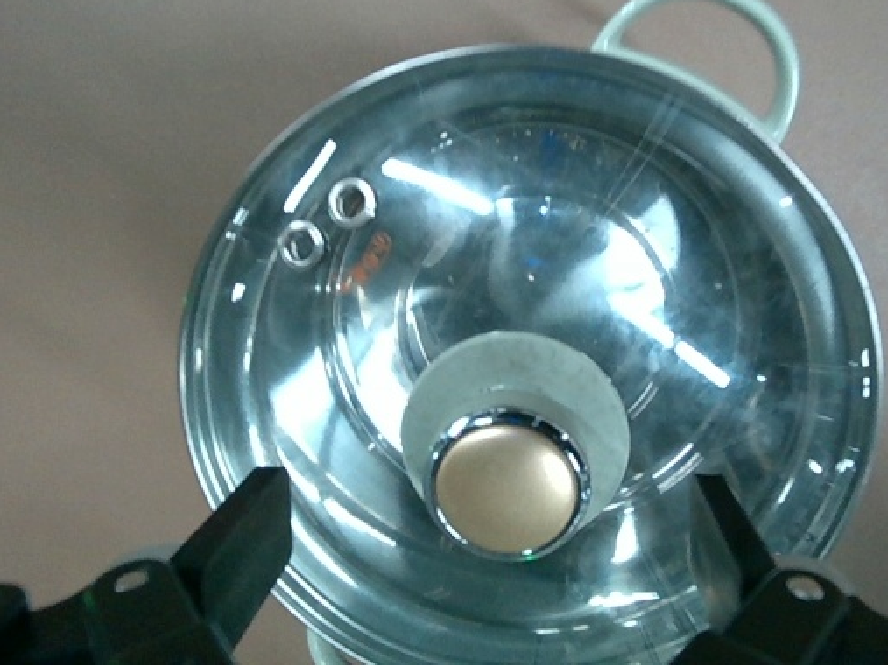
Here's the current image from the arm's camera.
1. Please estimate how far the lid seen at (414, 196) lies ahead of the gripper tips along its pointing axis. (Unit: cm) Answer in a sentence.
The forward offset of the lid seen at (414, 196) from the gripper's fingertips along the approach axis is 7.3 cm.
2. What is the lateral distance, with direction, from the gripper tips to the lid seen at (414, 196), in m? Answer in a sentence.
Laterally, the lid seen at (414, 196) lies away from the gripper tips by 0.031 m left.
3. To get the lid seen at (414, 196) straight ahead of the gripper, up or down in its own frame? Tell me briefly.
The gripper should go up.
